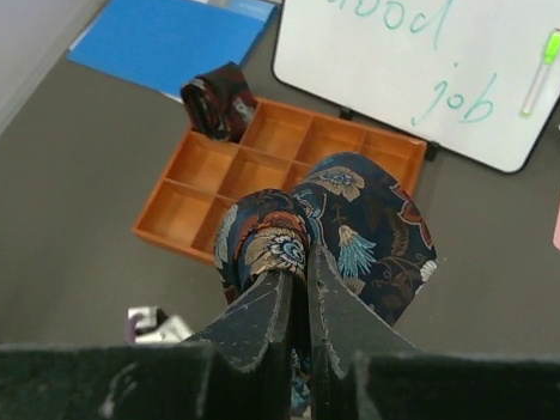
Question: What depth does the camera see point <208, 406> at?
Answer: 3.2 cm.

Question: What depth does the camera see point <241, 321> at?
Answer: 8.8 cm.

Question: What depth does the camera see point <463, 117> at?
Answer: 64.3 cm.

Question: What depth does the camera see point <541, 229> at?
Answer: 63.1 cm.

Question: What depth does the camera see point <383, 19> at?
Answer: 63.6 cm.

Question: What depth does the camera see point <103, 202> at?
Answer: 74.3 cm.

